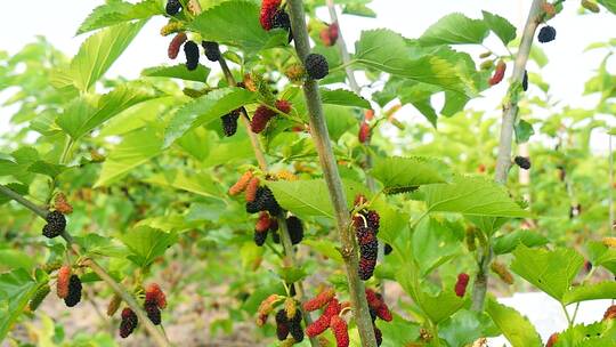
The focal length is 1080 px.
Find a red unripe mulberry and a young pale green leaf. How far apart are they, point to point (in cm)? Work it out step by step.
Red unripe mulberry: pixel (324, 319), depth ≈ 71.8 cm
Young pale green leaf: pixel (403, 63), depth ≈ 70.2 cm
Offset across the image ≈ 17.6 cm
Depth offset = 71.8 − 70.2 = 1.6 cm
Total distance = √(offset across the image² + depth offset²) = √(17.6² + 1.6²) = 17.7 cm
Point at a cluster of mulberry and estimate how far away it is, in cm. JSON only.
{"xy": [366, 239], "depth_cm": 66.0}
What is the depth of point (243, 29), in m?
0.665
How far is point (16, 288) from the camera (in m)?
0.828
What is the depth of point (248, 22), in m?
0.661
